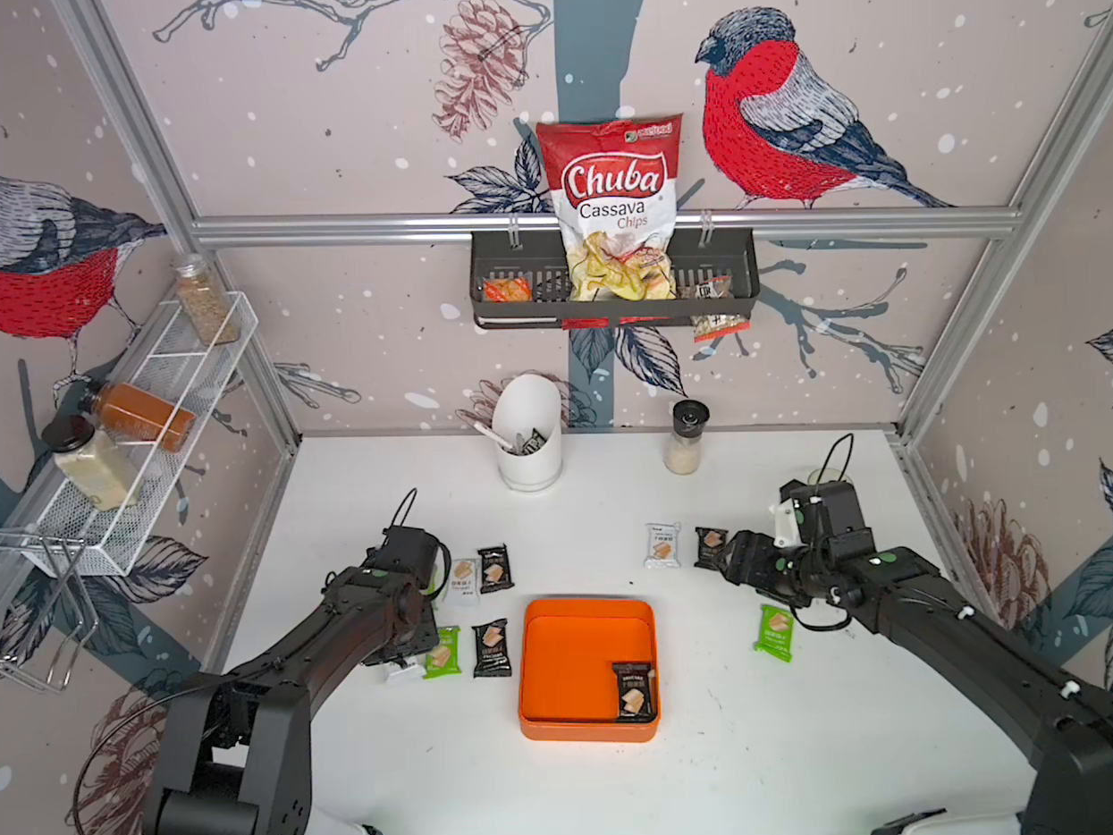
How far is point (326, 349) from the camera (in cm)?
113.4
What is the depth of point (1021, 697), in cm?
47.2
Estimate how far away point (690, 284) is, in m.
0.94
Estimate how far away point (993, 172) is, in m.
0.91
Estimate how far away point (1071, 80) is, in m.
0.82
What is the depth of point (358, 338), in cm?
112.9
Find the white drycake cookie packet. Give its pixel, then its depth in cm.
(664, 537), 105.4 cm
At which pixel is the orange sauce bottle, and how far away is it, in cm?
(130, 409), 73.7 cm
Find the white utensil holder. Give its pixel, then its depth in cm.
(527, 409), 108.6 cm
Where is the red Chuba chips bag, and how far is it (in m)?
(614, 181), 0.818 m
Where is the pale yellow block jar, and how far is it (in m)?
(86, 454), 0.656 m
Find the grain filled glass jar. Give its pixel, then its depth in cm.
(215, 324), 86.3 cm
